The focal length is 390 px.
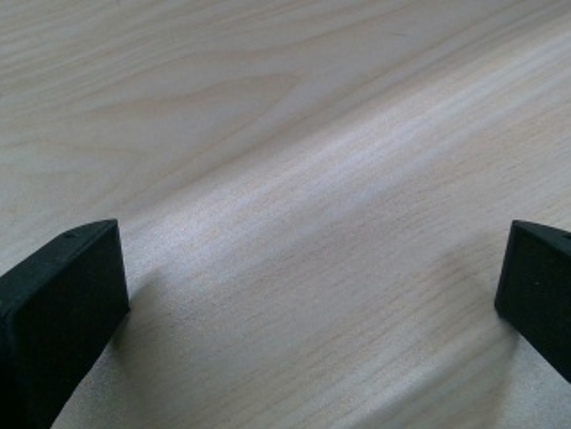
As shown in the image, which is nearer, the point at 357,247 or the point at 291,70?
the point at 357,247

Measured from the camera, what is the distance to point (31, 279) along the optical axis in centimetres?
6.8

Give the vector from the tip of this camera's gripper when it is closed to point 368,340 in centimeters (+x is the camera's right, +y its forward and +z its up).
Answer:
(2.2, 1.9, -3.6)

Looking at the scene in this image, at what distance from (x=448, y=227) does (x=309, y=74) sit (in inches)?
3.84

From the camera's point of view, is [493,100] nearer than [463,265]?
No

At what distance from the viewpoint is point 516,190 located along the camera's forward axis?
16.1 cm

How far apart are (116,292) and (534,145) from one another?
0.578 feet

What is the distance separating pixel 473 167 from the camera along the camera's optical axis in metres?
0.17

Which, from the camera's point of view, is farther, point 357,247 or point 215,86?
point 215,86

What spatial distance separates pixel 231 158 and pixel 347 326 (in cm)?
8.4

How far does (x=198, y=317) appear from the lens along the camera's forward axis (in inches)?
5.35

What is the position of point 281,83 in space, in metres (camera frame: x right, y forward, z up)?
(-0.002, 0.187, 0.063)

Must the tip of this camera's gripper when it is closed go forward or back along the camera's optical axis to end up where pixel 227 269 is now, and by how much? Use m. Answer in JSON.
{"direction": "forward", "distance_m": 0.031}

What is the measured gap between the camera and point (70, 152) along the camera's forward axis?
0.549 feet

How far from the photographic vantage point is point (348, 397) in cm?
12.5

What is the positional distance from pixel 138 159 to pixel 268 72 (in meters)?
0.08

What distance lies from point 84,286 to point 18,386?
23 millimetres

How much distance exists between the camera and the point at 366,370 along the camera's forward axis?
0.422 feet

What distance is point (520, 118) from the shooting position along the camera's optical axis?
17.8 centimetres

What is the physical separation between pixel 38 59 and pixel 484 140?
0.721 ft

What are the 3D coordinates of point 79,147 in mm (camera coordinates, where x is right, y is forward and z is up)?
(-92, 169, 30)

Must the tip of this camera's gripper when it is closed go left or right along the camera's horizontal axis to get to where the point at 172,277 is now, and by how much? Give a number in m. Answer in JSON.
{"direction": "left", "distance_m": 0.048}

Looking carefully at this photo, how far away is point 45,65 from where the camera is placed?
19.1 cm

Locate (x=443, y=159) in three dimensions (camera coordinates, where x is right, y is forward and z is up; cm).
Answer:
(6.8, 16.7, 2.3)

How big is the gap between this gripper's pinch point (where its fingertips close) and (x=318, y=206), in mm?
45
